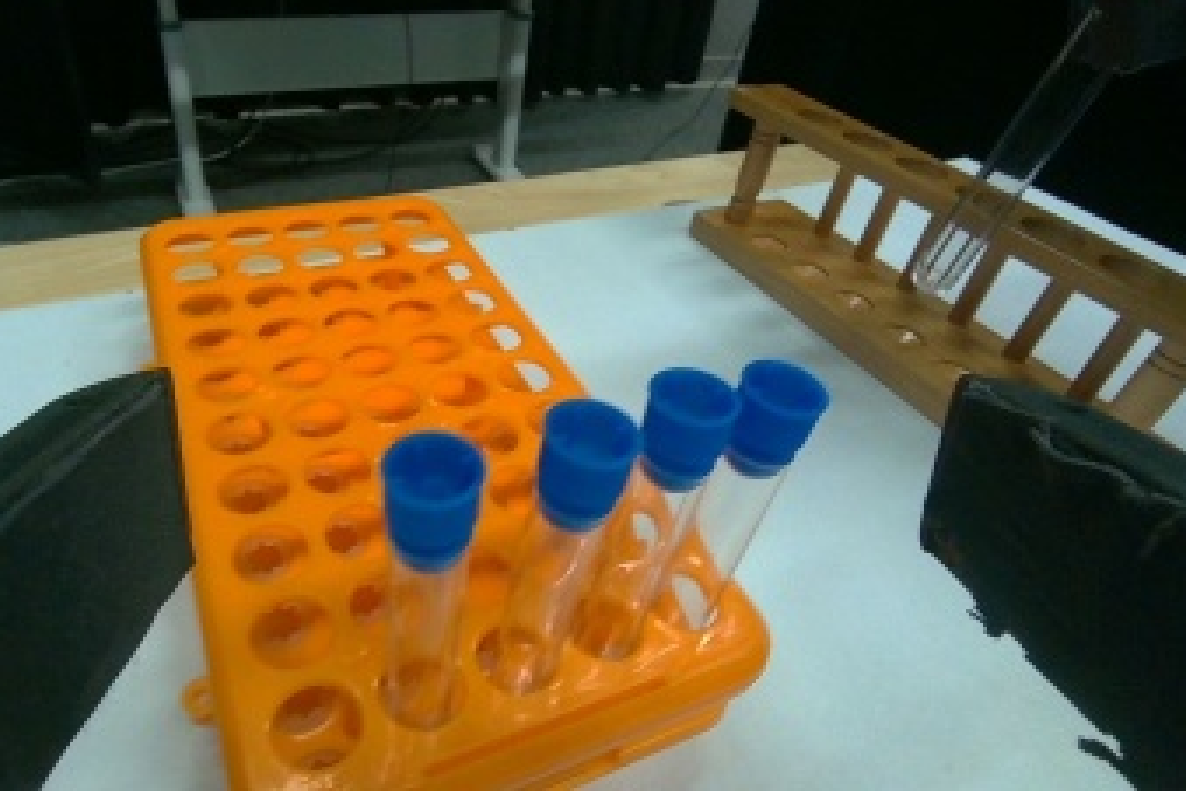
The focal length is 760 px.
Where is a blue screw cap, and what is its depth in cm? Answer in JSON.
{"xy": [690, 397], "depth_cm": 13.6}
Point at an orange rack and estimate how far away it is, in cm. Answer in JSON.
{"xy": [344, 337], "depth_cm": 25.6}
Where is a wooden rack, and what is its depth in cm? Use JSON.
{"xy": [907, 334], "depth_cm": 35.4}
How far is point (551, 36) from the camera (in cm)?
231.1
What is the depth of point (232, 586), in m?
0.176
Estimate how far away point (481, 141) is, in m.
2.123
